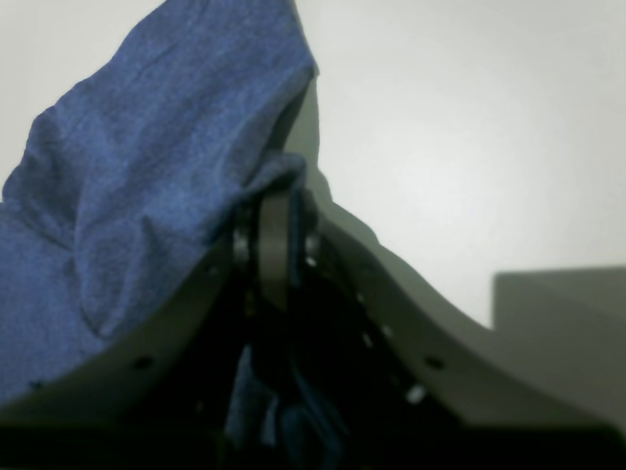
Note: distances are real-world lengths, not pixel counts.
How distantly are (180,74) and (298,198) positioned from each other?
2.87 inches

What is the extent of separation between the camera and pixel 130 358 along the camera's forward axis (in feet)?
0.19

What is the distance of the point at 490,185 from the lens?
0.12 meters

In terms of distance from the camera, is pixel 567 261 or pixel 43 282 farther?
pixel 43 282

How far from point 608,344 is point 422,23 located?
11.8 centimetres

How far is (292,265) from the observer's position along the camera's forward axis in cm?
9.5

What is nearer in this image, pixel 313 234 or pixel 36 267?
pixel 313 234

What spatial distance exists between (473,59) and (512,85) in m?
0.01

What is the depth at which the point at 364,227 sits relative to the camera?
0.13 m

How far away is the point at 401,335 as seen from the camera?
0.07 m

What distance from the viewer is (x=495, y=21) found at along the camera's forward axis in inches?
4.49

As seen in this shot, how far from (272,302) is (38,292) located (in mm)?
134

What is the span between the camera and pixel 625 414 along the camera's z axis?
4.05 inches

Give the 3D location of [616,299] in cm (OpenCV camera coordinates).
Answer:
(8.8, 1.9, 10.3)

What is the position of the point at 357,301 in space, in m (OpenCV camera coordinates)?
(0.009, 0.014, 0.076)

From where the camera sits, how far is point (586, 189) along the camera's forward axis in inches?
4.16

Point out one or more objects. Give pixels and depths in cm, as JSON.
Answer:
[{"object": "t-shirt", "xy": [140, 170], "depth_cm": 13.4}, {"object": "bare desk", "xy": [512, 130], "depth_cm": 11.3}]
